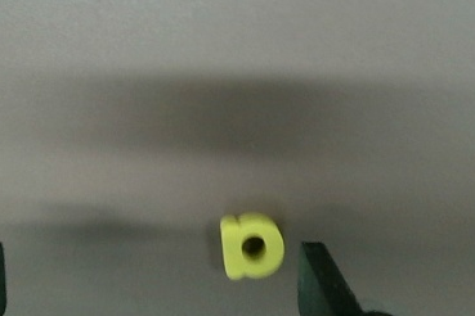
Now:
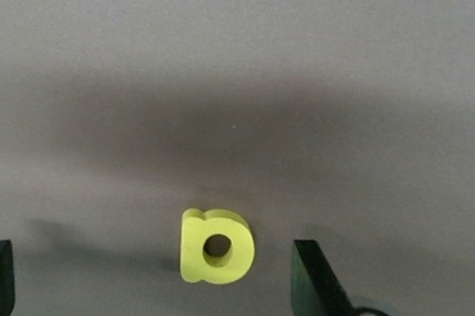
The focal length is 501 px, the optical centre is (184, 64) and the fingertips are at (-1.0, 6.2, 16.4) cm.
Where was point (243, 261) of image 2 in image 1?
[276, 256]
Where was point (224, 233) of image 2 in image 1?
[257, 235]
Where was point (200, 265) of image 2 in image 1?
[241, 263]
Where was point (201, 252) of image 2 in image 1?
[240, 252]
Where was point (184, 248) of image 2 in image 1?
[226, 250]
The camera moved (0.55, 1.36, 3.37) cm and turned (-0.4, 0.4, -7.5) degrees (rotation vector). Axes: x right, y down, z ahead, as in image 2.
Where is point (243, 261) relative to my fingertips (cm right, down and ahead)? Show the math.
Same point in image 1: (276, 256)
Lens distortion: small
With the camera's turn undone = (276, 256) rotated by (0.4, -0.4, 7.5) degrees = (247, 262)
Disparity in x = 247 - 243 = 4 px, too small to triangulate
Depth ≈ 16.8 cm
Right of the camera = (x - centre x) · depth / focal length = (243 - 184) · 16.8 / 501 = 2.0 cm
Down from the camera = (y - centre y) · depth / focal length = (261 - 64) · 16.8 / 501 = 6.6 cm
Offset = (right, down, depth) - fingertips = (2.0, 6.6, 16.8) - (-1.0, 6.2, 16.4) = (3.0, 0.4, 0.4) cm
If I closed now, would that point be between the fingertips? maybe
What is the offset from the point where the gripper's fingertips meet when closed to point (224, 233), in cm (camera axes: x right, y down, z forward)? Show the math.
Same point in image 1: (257, 235)
Lens distortion: small
With the camera's turn undone = (257, 235) rotated by (0.4, -0.4, 7.5) degrees = (231, 239)
Disparity in x = 231 - 224 = 7 px, too small to triangulate
Depth ≈ 16.6 cm
Right of the camera = (x - centre x) · depth / focal length = (224 - 184) · 16.6 / 501 = 1.3 cm
Down from the camera = (y - centre y) · depth / focal length = (233 - 64) · 16.6 / 501 = 5.6 cm
Offset = (right, down, depth) - fingertips = (1.3, 5.6, 16.6) - (-1.0, 6.2, 16.4) = (2.3, -0.6, 0.2) cm
If I closed now, would that point be between the fingertips? maybe
